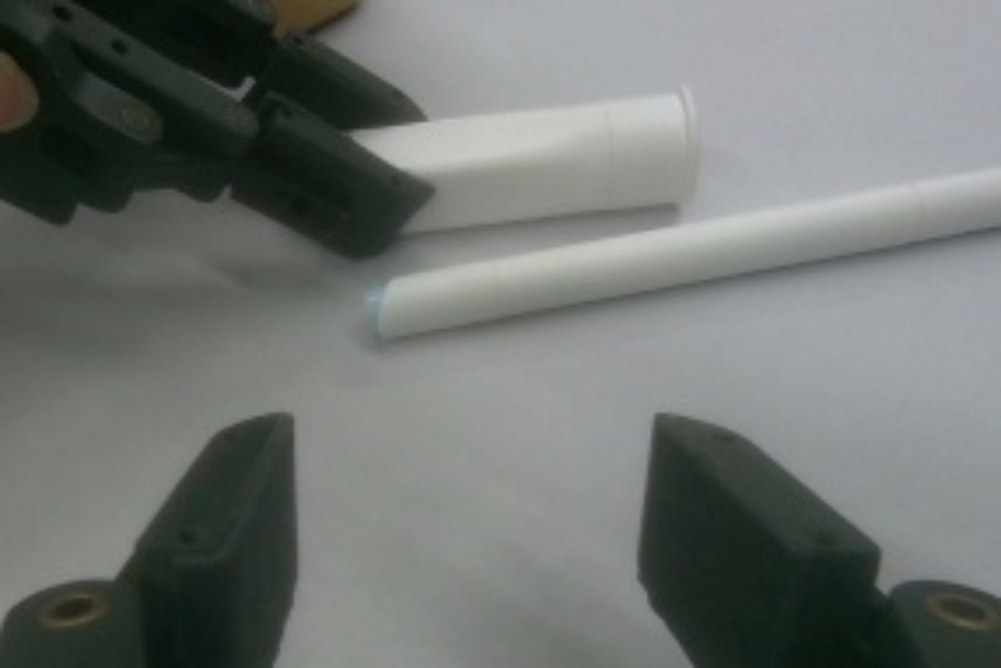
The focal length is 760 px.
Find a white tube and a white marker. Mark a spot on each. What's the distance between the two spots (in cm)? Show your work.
White tube: at (589, 159), depth: about 17.4 cm
White marker: at (953, 204), depth: about 16.3 cm
Offset in the image plane: about 7.7 cm
Depth offset = 17.4 - 16.3 = 1.1 cm
Straight-line distance = sqrt(offset in the image plane^2 + depth offset^2) = sqrt(7.7^2 + 1.1^2) = 7.8 cm
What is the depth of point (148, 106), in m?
0.142
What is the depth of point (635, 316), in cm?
16.6
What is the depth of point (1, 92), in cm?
12.5
